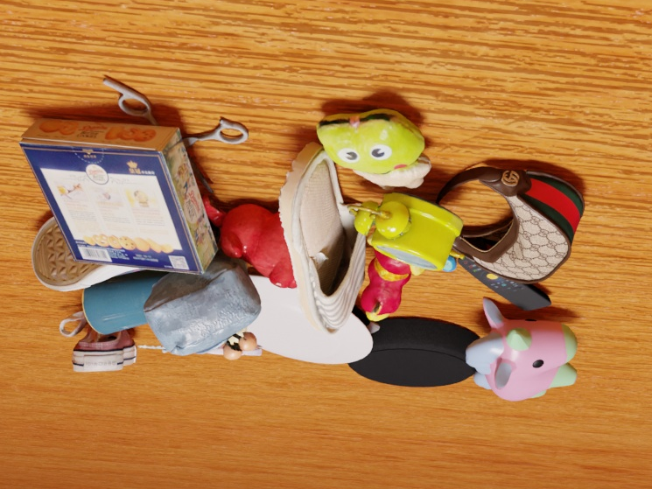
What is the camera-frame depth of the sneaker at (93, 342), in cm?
112.6
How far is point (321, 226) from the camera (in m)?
0.783
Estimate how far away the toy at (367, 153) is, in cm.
71.0
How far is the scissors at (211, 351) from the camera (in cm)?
114.9
